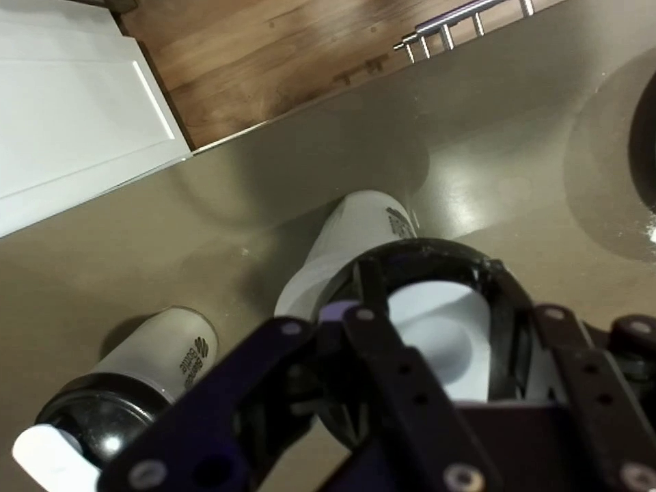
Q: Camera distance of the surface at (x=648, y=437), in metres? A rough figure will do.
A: 0.08 m
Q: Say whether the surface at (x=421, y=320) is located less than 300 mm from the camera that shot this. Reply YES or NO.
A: YES
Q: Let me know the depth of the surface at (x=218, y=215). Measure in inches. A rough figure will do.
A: 16 in
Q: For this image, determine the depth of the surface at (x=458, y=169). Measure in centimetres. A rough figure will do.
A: 39 cm
